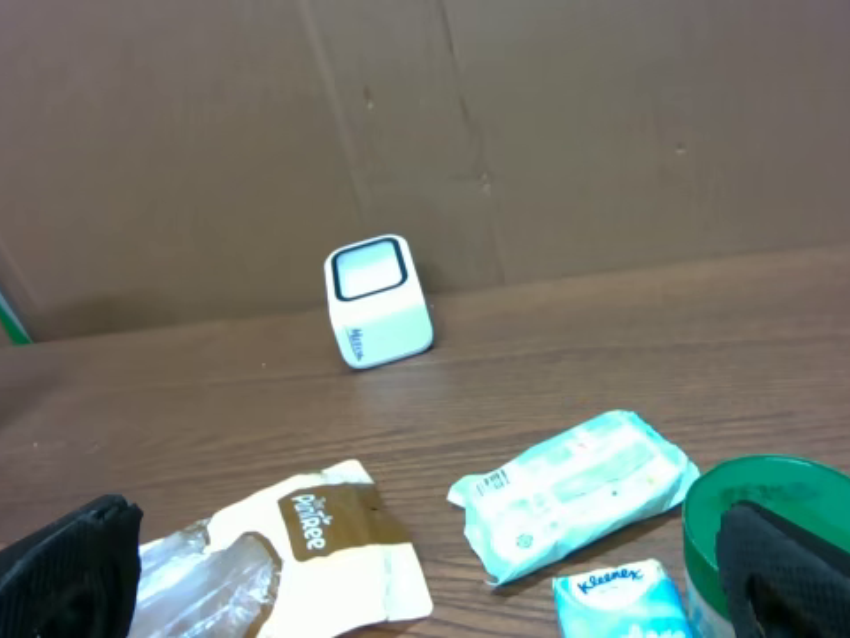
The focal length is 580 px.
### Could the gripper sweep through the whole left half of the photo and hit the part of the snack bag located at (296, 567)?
Yes

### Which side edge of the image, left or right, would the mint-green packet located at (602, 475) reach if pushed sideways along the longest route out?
Left

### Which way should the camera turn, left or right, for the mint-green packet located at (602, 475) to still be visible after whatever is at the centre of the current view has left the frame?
Right

